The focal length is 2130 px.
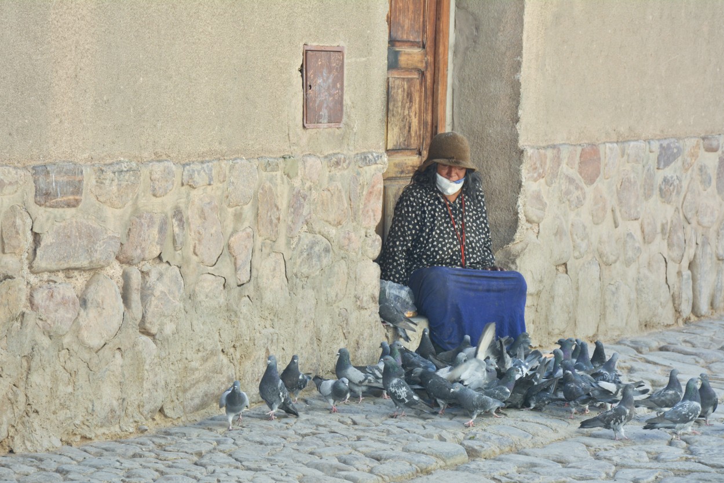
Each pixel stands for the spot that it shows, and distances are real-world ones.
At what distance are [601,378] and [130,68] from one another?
145 inches

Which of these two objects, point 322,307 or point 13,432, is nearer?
point 13,432

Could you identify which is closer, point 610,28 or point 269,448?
point 269,448

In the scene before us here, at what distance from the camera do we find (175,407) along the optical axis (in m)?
11.0

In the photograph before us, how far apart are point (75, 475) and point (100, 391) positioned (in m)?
1.12

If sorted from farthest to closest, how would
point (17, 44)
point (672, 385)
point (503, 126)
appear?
point (503, 126)
point (672, 385)
point (17, 44)

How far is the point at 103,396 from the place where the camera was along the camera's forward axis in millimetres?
10250

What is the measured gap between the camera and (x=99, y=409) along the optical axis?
10.2 metres

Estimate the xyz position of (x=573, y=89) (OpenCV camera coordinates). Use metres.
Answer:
(1.52, -1.10, 15.32)

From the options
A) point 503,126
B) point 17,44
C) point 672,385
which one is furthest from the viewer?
point 503,126

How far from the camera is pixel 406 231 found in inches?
546

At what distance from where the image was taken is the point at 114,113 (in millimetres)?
10187

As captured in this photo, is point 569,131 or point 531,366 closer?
point 531,366

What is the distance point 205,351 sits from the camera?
11234 mm

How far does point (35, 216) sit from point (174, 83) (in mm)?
1438

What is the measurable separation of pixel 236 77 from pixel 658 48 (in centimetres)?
607

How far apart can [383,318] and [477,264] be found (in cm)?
99

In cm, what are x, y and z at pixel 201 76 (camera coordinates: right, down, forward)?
(-83, -85, 1095)

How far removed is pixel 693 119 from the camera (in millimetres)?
17547

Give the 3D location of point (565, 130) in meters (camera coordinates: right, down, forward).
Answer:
(1.46, -0.80, 15.34)

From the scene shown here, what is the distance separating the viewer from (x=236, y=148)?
11.4 meters

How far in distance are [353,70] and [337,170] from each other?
23.7 inches

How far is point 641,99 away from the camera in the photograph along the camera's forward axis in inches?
648
